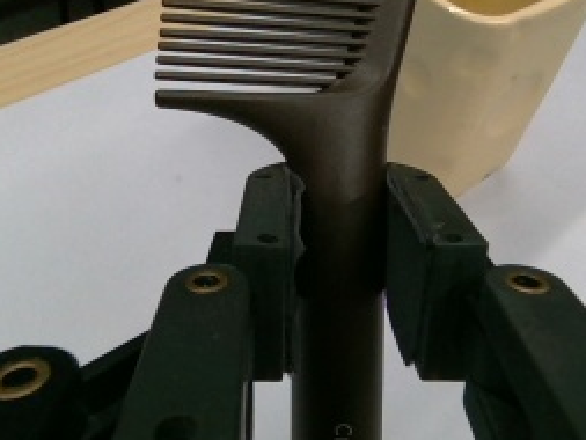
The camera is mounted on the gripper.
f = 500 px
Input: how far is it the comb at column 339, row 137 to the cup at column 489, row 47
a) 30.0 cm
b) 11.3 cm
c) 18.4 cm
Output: b)
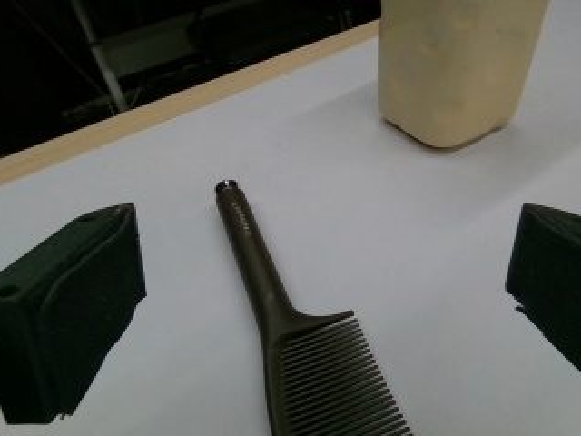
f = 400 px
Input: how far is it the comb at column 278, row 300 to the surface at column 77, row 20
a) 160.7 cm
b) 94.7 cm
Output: a)
